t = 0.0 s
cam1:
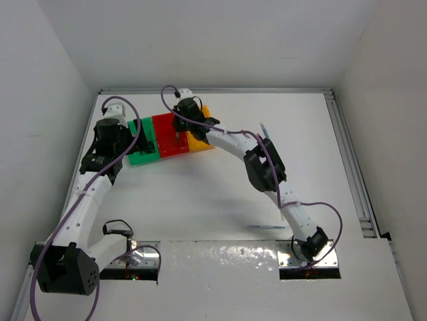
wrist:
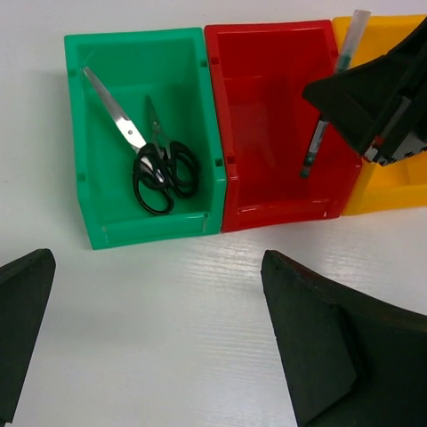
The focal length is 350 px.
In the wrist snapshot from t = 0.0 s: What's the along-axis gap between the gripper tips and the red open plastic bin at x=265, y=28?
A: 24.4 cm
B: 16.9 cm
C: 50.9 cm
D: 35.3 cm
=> A
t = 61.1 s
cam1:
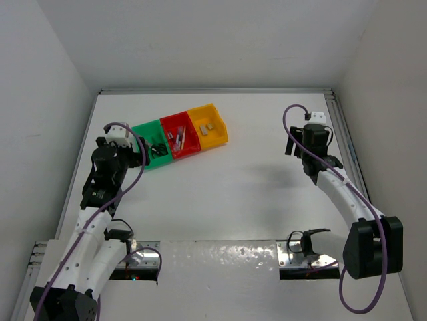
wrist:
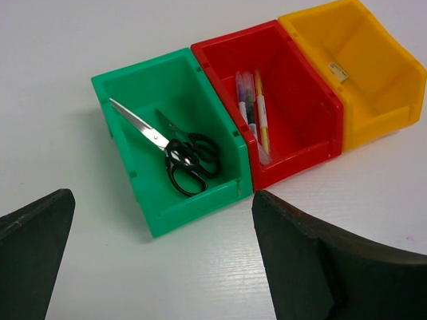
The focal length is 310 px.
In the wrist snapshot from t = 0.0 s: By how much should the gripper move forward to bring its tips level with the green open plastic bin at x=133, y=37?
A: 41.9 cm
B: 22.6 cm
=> B
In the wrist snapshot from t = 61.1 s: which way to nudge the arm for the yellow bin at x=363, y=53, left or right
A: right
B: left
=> A
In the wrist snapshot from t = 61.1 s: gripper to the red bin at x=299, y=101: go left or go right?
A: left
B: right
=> B
